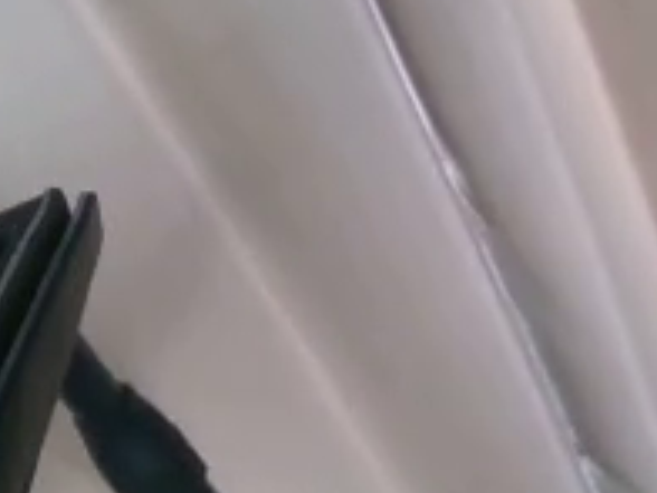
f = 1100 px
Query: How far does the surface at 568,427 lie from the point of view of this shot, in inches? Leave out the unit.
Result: 28.4
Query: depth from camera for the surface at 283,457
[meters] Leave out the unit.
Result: 0.720
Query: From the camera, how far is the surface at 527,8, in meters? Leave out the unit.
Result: 0.535
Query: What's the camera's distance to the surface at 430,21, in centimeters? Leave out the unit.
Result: 52.0
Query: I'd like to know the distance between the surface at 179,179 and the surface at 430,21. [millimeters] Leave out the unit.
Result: 173
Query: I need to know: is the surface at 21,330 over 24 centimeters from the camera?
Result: No.
